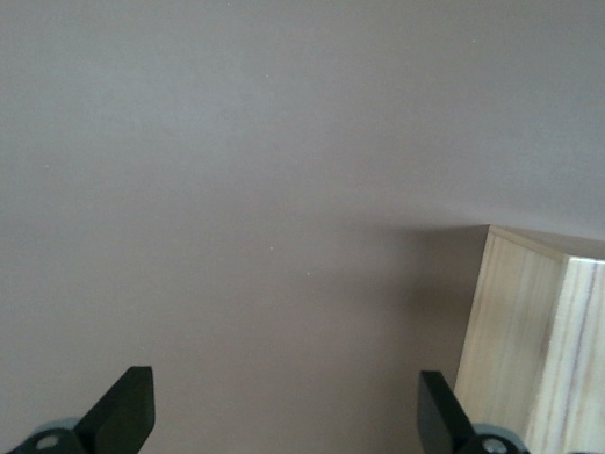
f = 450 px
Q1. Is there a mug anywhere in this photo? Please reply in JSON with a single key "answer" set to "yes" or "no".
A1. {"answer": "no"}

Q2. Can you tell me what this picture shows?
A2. Two black gripper fingers reach in from the bottom edge over a plain greyish-brown surface, with a pale wooden block or box at the right.

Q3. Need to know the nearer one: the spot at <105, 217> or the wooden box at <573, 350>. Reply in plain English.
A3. Between the spot at <105, 217> and the wooden box at <573, 350>, the one closer to the camera is the wooden box at <573, 350>.

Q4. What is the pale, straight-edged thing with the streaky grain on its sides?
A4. It's a wooden block or box.

